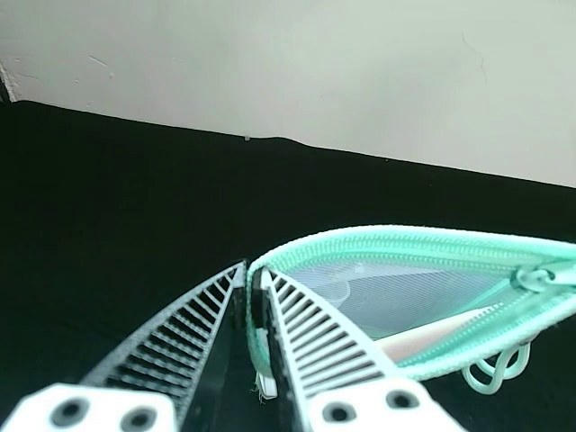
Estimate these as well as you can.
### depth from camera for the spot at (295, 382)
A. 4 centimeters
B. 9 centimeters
B

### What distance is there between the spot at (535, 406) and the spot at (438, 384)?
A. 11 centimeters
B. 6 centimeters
B

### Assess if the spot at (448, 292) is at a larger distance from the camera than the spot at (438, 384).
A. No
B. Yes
A

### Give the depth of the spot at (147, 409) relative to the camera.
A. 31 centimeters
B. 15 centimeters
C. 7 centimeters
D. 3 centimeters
C

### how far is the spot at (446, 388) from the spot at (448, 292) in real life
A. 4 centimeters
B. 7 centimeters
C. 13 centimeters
C

